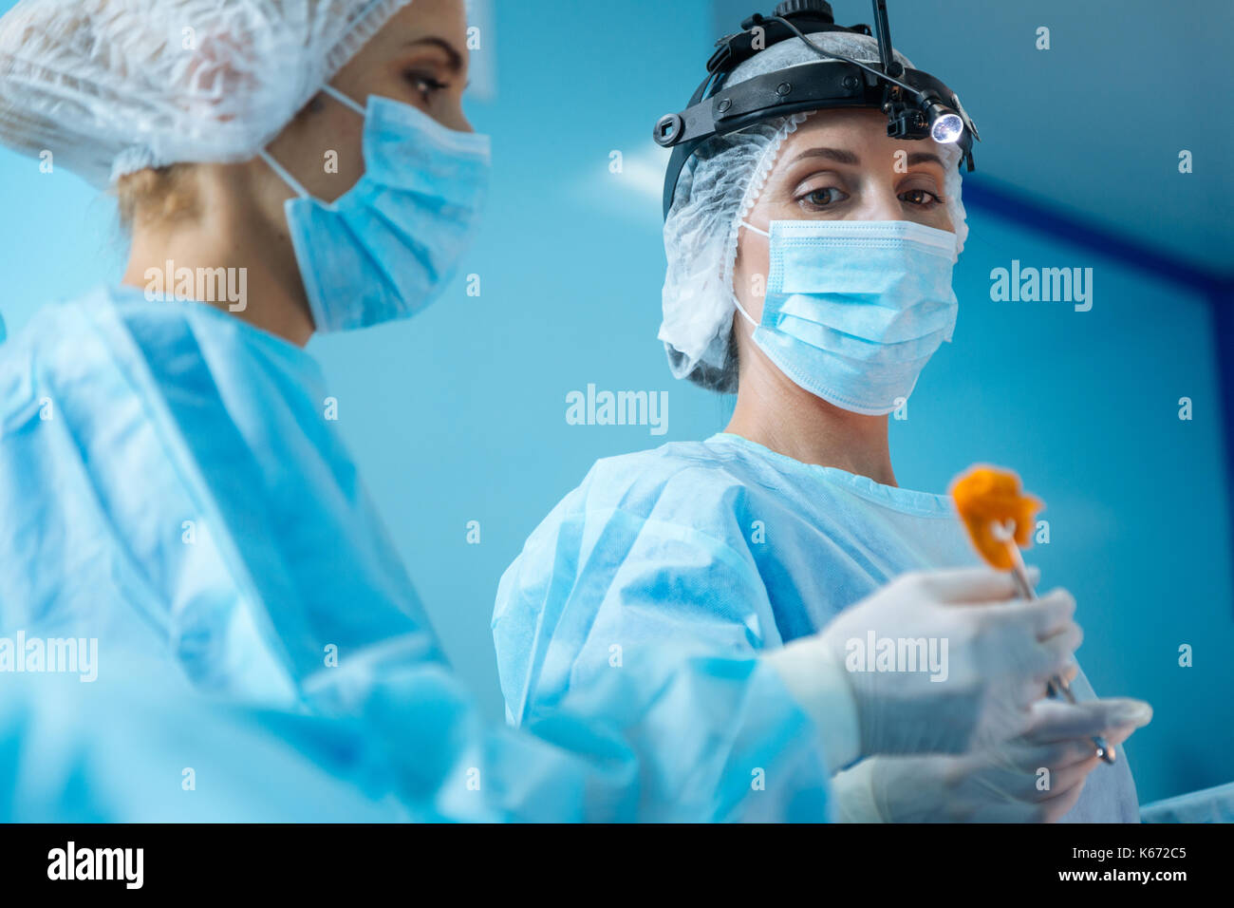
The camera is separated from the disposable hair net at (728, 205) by 113.9 cm.
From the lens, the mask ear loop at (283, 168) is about 85.0 cm away.
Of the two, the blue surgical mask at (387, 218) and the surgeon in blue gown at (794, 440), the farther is the surgeon in blue gown.
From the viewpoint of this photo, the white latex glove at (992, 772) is 93.6 cm away.
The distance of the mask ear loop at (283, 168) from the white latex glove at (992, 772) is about 59.1 cm.
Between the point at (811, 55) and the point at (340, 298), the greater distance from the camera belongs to the point at (811, 55).
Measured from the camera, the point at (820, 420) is 113.0 cm away.
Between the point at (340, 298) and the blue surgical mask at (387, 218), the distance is 5.8 cm.
